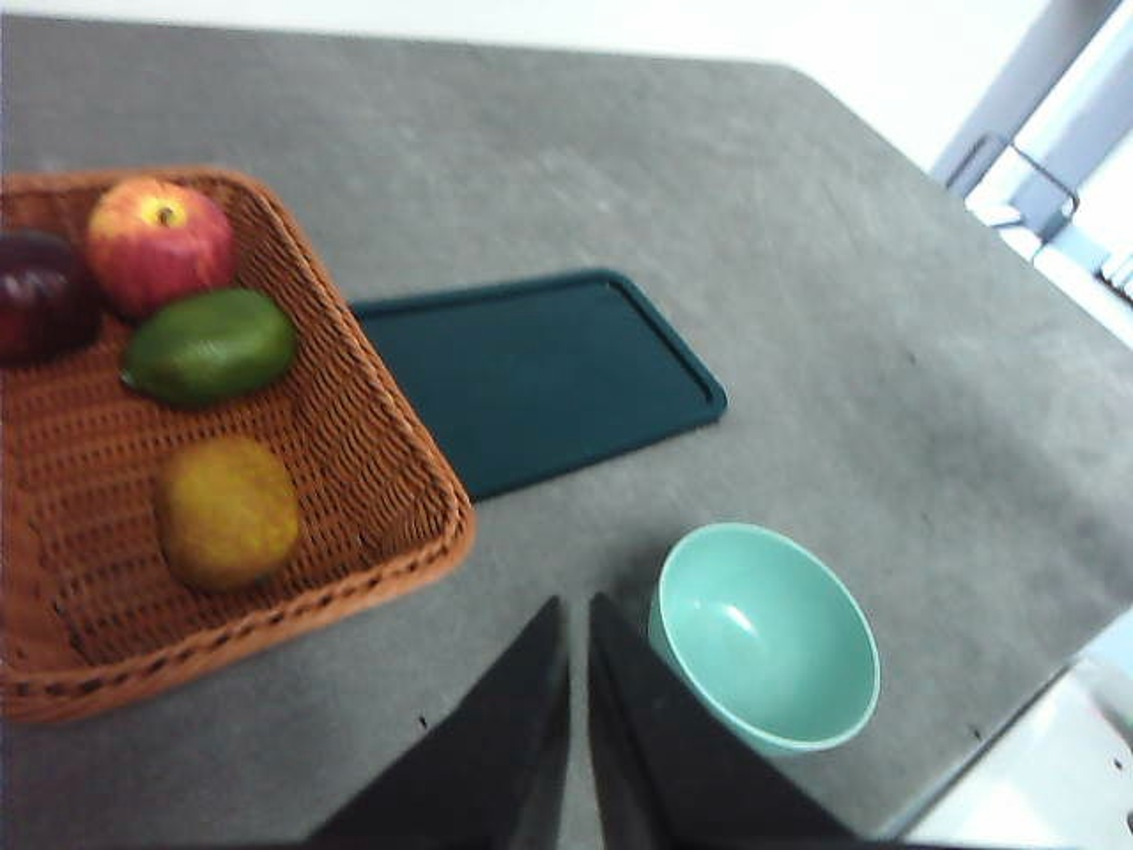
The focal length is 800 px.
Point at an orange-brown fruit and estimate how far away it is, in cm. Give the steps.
Position in the image: (229, 514)
Opposite edges: (212, 438), (242, 589)
Apparent size = sqrt((242 - 212)^2 + (589 - 438)^2) = 154 px
Physical size: about 6.9 cm
Distance from the camera = focal length * physical size / apparent size = 800 * 6.9 / 154 = 35.8 cm
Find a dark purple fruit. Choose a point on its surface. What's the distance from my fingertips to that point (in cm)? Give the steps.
Where the fingertips would meet: pixel (586, 619), depth: about 12.3 cm
Dark purple fruit: pixel (39, 296), depth: about 37.4 cm
Forward = object depth - fingertip depth = 37.4 - 12.3 = 25.1 cm
Right of the fingertips: about -25.1 cm
Down from the fingertips: about -9.0 cm
Straight-line distance = sqrt(forward^2 + right^2 + down^2) = sqrt(25.1^2 + (-25.1)^2 + (-9.0)^2) = 36.6 cm
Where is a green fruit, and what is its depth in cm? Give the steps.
Position in the image: (213, 346)
Opposite edges: (191, 298), (225, 401)
Apparent size = sqrt((225 - 191)^2 + (401 - 298)^2) = 108 px
Physical size: about 5.2 cm
Distance from the camera = focal length * physical size / apparent size = 800 * 5.2 / 108 = 38.5 cm
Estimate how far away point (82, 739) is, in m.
0.314
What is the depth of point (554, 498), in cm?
47.7
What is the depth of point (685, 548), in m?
0.422
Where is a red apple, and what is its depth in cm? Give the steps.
Position in the image: (160, 243)
Opposite edges: (134, 177), (180, 298)
Apparent size = sqrt((180 - 134)^2 + (298 - 177)^2) = 129 px
Physical size: about 6.8 cm
Distance from the camera = focal length * physical size / apparent size = 800 * 6.8 / 129 = 42.2 cm
